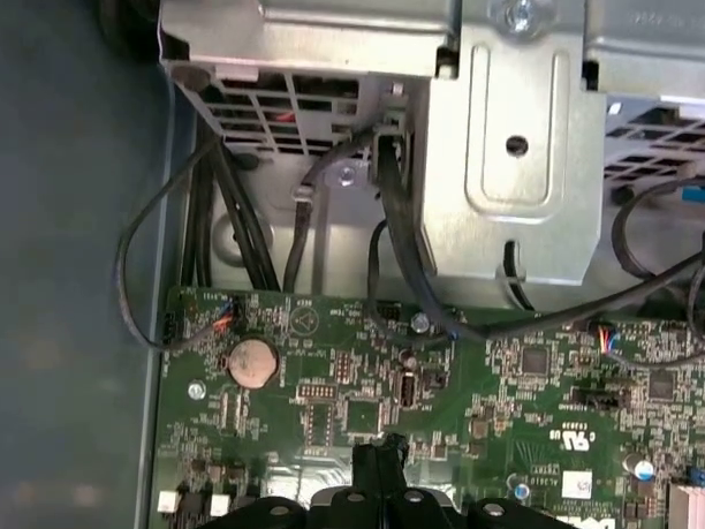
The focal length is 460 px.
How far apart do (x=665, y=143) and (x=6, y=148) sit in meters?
0.198

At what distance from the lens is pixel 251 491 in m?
0.193

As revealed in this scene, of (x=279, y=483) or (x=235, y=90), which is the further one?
(x=279, y=483)

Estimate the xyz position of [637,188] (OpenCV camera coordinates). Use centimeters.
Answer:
(13.8, -3.7, 22.0)

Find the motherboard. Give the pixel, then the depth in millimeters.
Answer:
(326,394), 197 millimeters

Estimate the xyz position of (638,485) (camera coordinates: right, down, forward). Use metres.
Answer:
(0.126, 0.097, 0.197)

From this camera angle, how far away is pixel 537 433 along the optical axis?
0.655ft

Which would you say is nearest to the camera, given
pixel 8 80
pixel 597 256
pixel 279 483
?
pixel 8 80

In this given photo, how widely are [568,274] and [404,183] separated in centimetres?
5.3

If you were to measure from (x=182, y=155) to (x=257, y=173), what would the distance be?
3.6 cm

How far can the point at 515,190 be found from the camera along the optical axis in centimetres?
12.1

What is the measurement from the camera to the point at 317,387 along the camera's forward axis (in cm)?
19.7

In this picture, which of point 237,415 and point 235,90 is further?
point 237,415

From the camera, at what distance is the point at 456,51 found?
12.6cm

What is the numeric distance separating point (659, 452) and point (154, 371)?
0.225 meters

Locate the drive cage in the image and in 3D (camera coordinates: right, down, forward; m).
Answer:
(524,164), at (0.046, -0.027, 0.121)

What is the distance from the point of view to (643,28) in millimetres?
125

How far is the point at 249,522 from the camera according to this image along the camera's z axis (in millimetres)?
95

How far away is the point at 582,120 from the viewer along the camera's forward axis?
4.83 inches
